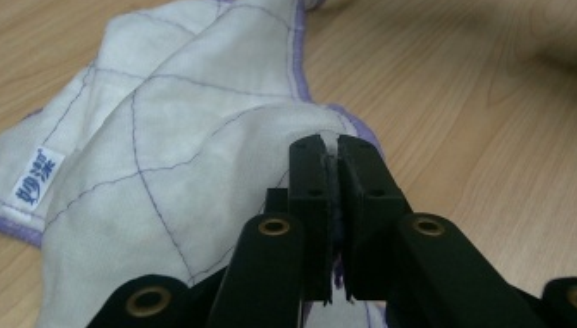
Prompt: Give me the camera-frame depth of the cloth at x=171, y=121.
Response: 17.3 cm

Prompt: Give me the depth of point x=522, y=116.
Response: 20.5 cm

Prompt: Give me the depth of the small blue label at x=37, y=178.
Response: 16.7 cm

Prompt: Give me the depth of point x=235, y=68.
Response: 19.4 cm

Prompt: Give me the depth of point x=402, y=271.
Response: 7.1 cm

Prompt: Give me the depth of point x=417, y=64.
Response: 22.4 cm

